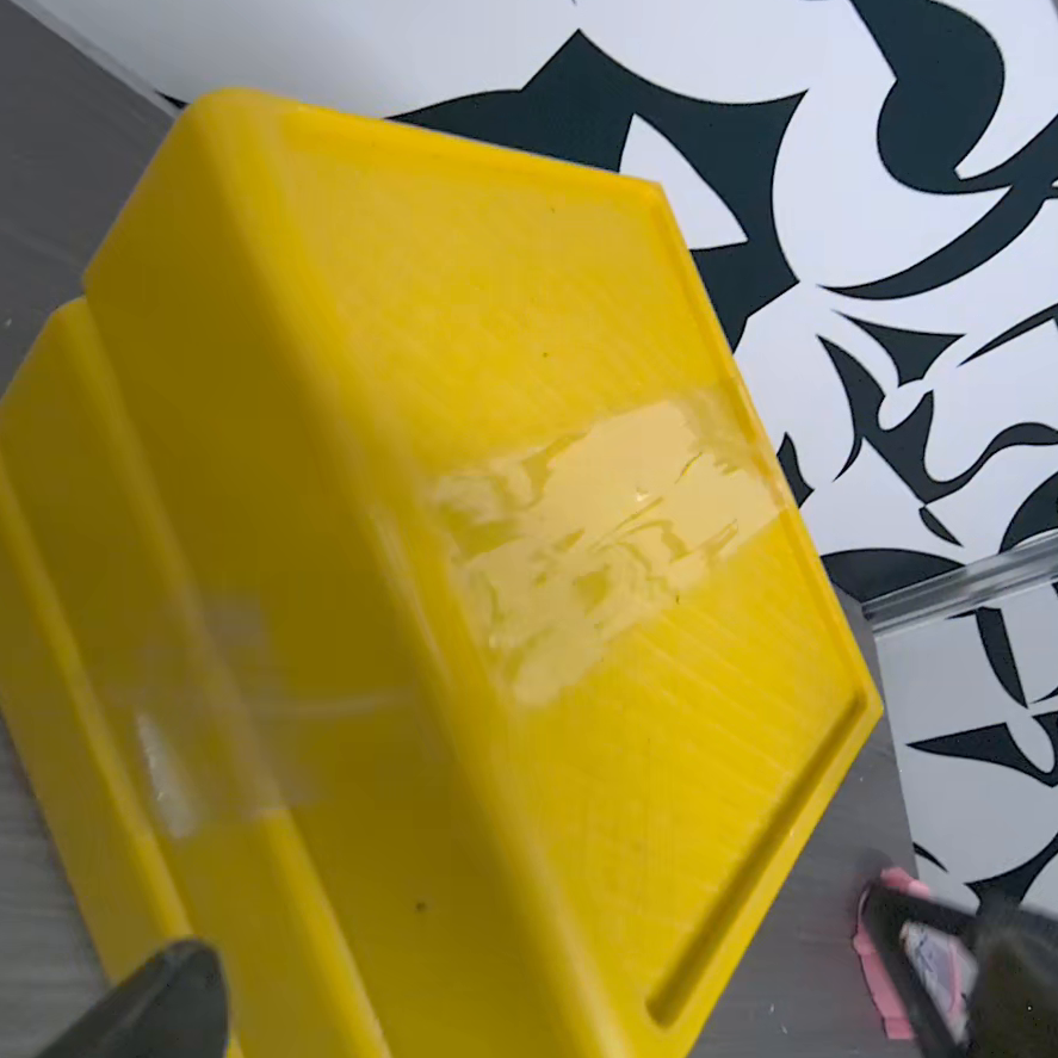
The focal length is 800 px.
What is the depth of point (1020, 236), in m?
0.55
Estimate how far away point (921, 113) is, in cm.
47.9
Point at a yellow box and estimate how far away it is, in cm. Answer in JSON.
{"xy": [410, 629], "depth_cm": 14.8}
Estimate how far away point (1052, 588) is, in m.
0.86
